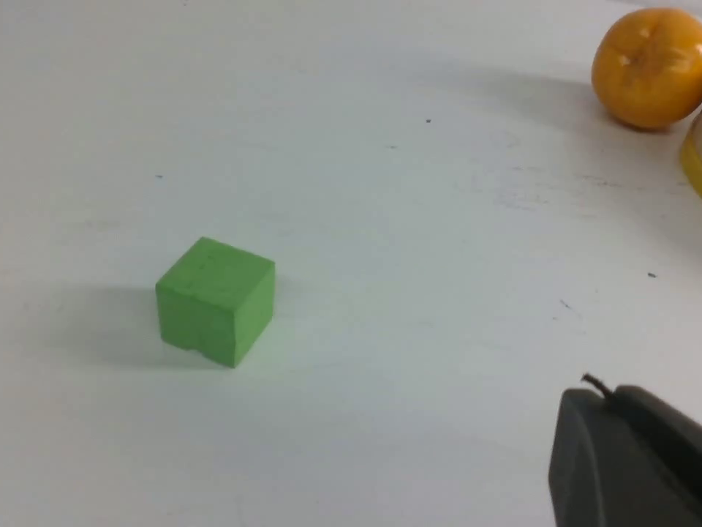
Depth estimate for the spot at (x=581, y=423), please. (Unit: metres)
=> 0.102 m
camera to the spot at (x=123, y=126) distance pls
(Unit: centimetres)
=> 39.4 cm
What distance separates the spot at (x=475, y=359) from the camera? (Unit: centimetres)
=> 28.7 cm
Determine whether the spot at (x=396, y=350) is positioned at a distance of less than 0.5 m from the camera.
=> Yes
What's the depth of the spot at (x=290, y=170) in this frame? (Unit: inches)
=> 15.0 in
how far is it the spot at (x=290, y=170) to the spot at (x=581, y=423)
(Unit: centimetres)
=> 29.8 cm
